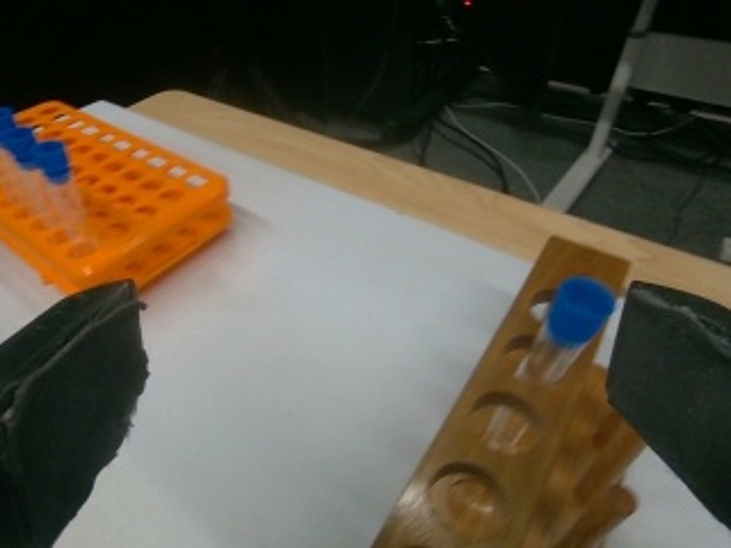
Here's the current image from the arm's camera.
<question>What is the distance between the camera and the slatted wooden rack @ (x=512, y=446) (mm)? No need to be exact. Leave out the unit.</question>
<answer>165</answer>
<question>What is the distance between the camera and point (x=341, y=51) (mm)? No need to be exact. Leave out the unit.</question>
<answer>1438</answer>
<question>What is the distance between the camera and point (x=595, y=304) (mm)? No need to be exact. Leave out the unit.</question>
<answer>152</answer>
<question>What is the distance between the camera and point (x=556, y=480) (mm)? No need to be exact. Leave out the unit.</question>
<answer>224</answer>
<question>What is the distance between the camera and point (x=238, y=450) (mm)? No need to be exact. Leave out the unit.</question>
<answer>245</answer>
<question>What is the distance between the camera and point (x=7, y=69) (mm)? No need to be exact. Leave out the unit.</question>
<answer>965</answer>
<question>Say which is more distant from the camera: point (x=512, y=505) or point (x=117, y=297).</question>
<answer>point (x=512, y=505)</answer>
